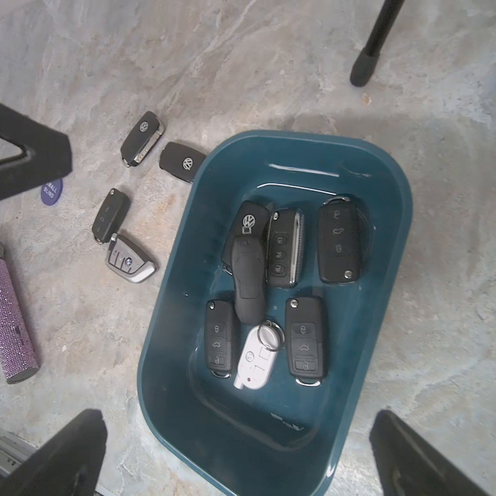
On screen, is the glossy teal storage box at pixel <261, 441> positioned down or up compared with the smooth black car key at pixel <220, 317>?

down

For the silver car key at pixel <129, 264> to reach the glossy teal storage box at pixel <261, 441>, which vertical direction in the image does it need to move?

down

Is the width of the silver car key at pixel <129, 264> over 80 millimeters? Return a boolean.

false

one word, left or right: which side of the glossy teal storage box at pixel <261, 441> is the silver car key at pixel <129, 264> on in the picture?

left

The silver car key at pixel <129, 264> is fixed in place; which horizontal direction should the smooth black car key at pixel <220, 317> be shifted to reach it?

left

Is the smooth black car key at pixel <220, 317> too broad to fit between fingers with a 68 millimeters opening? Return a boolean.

false

